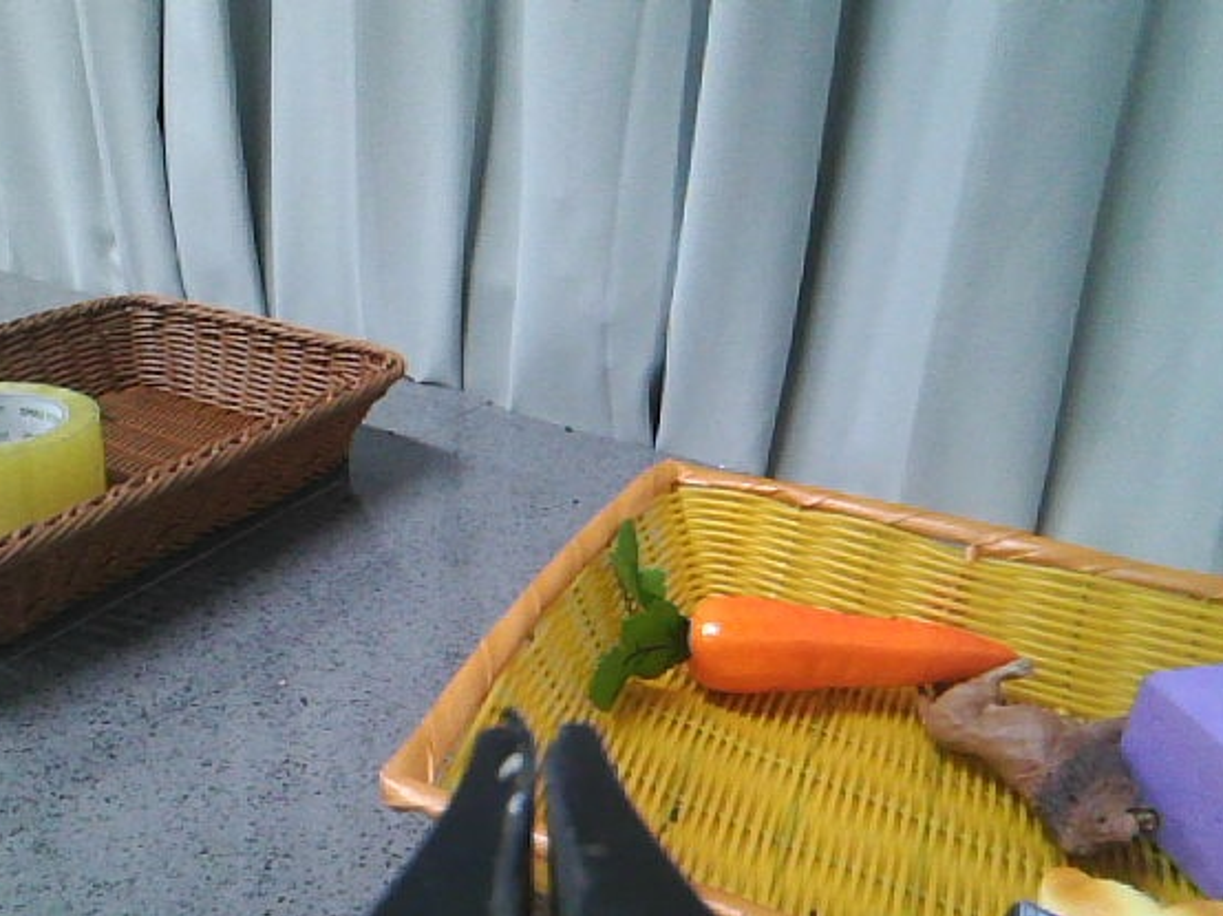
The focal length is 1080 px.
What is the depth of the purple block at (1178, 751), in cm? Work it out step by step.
Physical size: about 6.9 cm
Endpoints: (1178, 669), (1178, 866)
Apparent size = 866 - 669 = 197 px
Depth = focal length * physical size / apparent size = 1080 * 6.9 / 197 = 37.8 cm
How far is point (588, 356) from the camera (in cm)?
72.5
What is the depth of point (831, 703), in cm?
46.9
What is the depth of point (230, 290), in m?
0.873
